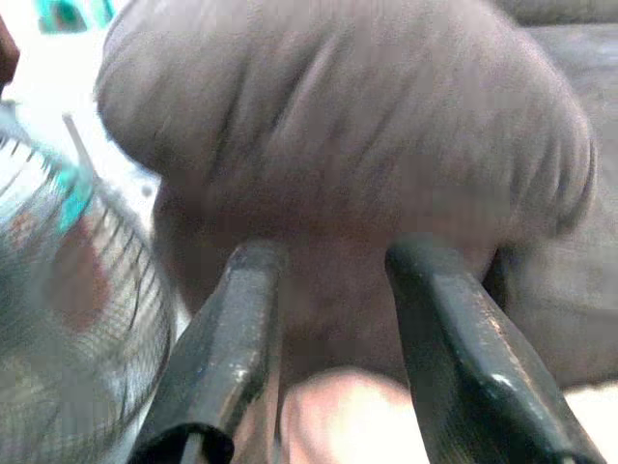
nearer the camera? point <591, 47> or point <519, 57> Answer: Looking at point <591, 47> and point <519, 57>, what sits nearer the lens is point <519, 57>.
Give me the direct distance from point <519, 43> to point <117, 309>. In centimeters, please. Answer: The estimated distance from point <117, 309> to point <519, 43> is 31.1 centimeters.
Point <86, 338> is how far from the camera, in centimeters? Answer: Point <86, 338> has a depth from the camera of 30.1 centimeters.
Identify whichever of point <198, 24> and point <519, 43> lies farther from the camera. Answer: Looking at point <198, 24> and point <519, 43>, the one further back is point <519, 43>.
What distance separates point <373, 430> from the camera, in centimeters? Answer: By my estimate, point <373, 430> is 28.2 centimeters from the camera.
